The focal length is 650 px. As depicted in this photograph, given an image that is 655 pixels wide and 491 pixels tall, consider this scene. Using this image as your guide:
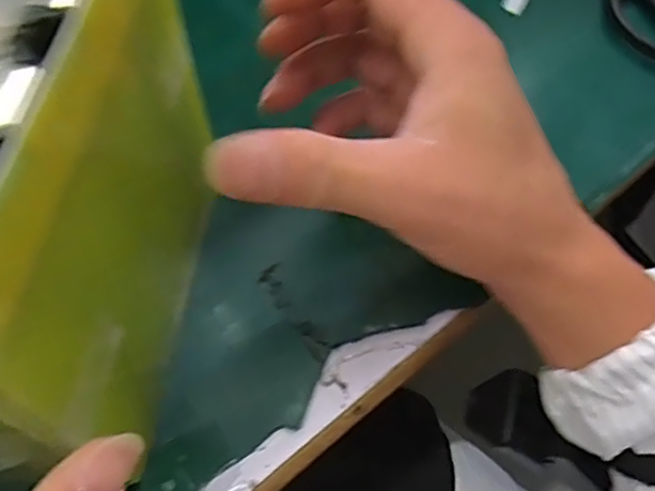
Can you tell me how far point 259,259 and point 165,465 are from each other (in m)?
0.087

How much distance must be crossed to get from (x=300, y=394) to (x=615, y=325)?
0.118 meters

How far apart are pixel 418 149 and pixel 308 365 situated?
0.107m

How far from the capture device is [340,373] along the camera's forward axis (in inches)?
10.10

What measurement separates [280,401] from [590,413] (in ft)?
0.373

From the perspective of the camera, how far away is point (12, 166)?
0.429 ft

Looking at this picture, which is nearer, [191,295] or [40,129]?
[40,129]

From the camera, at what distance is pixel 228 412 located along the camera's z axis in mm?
248

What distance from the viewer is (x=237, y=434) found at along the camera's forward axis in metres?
0.246

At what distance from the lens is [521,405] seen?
0.269 m

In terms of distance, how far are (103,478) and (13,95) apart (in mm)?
93

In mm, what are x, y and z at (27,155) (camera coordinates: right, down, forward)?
(-61, -18, 135)

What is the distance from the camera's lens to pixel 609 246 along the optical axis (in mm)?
215

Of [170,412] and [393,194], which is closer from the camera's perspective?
[393,194]

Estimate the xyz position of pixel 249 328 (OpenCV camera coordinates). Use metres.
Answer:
(-0.031, 0.033, 0.263)

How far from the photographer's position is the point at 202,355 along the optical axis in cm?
25.6

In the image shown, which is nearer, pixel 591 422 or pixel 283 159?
pixel 283 159

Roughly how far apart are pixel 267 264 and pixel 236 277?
0.046 feet

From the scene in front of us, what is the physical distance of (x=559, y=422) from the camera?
0.244 meters

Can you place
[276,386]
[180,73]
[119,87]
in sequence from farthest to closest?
1. [276,386]
2. [180,73]
3. [119,87]

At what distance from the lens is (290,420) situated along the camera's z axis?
0.249 meters

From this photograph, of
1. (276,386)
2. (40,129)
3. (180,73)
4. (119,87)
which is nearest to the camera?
(40,129)

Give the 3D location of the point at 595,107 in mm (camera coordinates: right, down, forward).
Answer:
(139, -71, 324)
